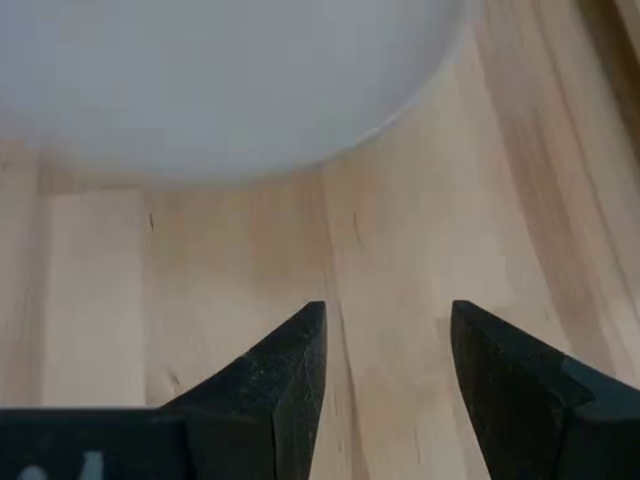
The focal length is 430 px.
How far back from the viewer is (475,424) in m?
0.09

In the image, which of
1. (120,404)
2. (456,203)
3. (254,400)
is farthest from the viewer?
(456,203)

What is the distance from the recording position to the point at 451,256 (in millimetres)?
228

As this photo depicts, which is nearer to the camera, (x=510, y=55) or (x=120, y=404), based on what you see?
(x=120, y=404)

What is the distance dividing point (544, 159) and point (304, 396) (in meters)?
0.23

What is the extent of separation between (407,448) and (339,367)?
50mm

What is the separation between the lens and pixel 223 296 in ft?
0.70

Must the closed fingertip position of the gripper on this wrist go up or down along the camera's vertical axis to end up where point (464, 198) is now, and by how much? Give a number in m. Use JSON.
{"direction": "up", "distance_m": 0.043}

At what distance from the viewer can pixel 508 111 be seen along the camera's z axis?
25.8cm

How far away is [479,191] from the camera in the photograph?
240mm

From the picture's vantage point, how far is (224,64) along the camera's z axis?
0.622 feet

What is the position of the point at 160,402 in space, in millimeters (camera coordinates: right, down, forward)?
(-71, 73, 200)

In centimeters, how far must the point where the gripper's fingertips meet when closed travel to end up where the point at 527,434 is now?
4.5

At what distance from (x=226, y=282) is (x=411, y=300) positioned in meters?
0.09

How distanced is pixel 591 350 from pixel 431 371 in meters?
0.09

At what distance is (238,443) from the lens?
48 millimetres

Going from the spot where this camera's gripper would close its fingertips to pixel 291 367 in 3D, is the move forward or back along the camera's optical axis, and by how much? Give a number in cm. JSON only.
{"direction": "back", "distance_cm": 3.7}

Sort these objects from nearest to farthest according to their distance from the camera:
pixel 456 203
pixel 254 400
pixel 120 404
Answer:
pixel 254 400, pixel 120 404, pixel 456 203

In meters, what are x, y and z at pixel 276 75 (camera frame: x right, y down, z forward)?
(-0.018, -0.071, 0.190)

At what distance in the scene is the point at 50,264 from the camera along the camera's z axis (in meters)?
0.21

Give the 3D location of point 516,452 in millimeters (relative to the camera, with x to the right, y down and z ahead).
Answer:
(33, 36, 70)

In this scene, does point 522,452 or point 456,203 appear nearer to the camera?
point 522,452

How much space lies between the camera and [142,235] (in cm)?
21.9

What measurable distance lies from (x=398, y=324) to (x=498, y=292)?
58 millimetres

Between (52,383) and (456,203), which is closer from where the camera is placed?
(52,383)

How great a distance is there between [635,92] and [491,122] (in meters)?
0.11

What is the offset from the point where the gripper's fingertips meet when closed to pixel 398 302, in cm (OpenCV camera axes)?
(2.1, 1.2, 11.0)
